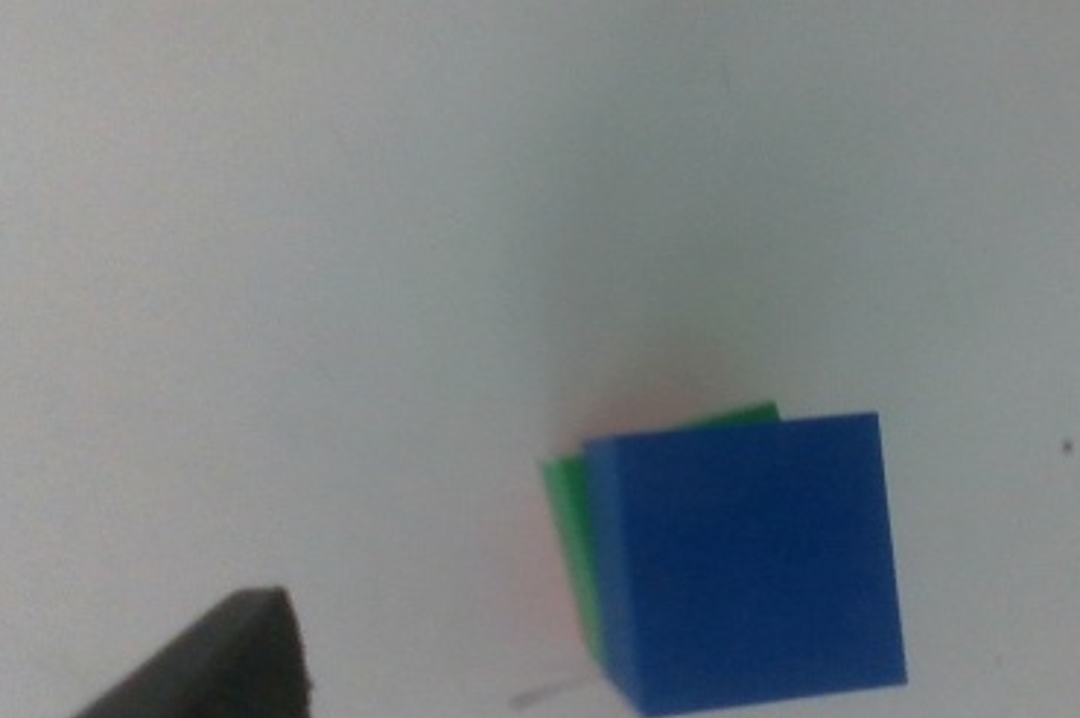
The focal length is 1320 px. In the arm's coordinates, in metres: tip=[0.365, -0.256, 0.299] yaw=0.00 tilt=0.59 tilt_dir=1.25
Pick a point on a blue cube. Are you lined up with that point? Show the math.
Blue cube: at (745, 558)
Where the gripper would land: (526, 603)
Offset right in the image ≈ 0.032 m
Offset up in the image ≈ 0.010 m
Image right, in the arm's axes = (cos(yaw), sin(yaw)) = (cos(0.00), sin(0.00)) = (1.000, 0.000)
Image up, in the arm's axes = (-sin(yaw), cos(yaw)) = (0.000, 1.000)
Move = offset right * image right + offset up * image up = 0.032 * (1.000, 0.000) + 0.010 * (0.000, 1.000) = (0.032, 0.010) m
Target = tip + move = (0.365, -0.256) + (0.032, 0.010) = (0.397, -0.246) m
Distance to move = sqrt(0.032^2 + 0.010^2) = 0.034 m
Lined up (within 0.02 m)? 0.034 >= 0.02, so no
